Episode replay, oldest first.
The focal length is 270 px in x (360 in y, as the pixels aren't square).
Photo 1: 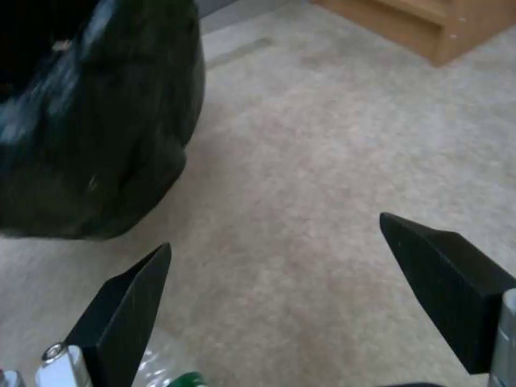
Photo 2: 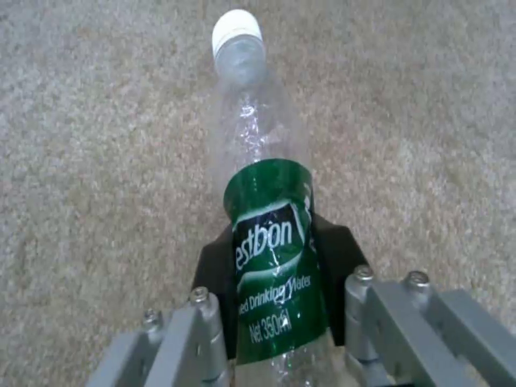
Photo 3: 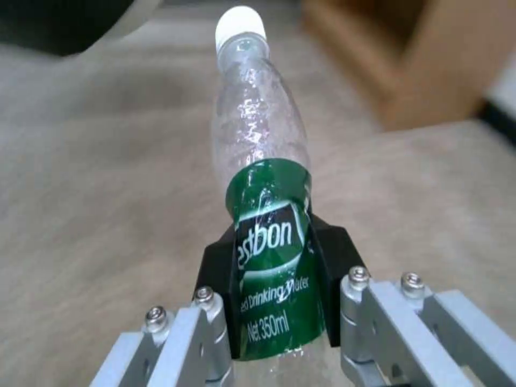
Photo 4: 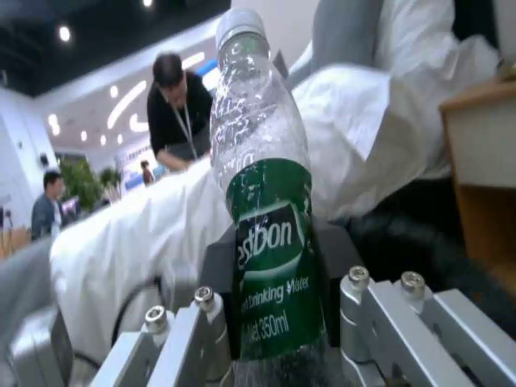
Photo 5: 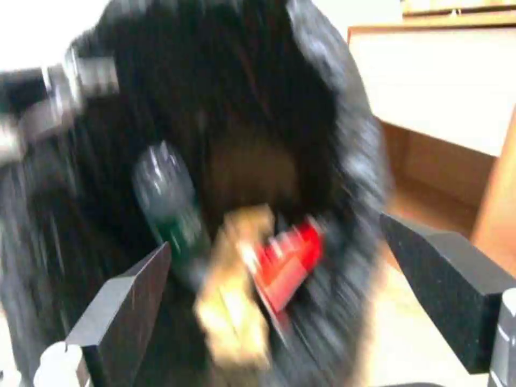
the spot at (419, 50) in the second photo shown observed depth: 23 cm
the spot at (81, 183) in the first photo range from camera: 18 cm
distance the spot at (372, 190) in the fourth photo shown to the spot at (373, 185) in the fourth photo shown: 1 cm
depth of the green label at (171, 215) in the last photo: 29 cm
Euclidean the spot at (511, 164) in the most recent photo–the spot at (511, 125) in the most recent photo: 6 cm
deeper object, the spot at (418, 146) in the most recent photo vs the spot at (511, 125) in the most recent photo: the spot at (418, 146) in the most recent photo
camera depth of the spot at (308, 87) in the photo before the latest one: 76 cm
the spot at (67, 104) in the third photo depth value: 40 cm
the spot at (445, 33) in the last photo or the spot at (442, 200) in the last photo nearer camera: the spot at (445, 33) in the last photo
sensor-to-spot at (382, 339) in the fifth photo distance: 52 cm
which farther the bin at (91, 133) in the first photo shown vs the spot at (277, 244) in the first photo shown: the spot at (277, 244) in the first photo shown
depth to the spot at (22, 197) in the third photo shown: 30 cm
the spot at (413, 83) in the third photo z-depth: 51 cm
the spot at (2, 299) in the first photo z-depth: 29 cm
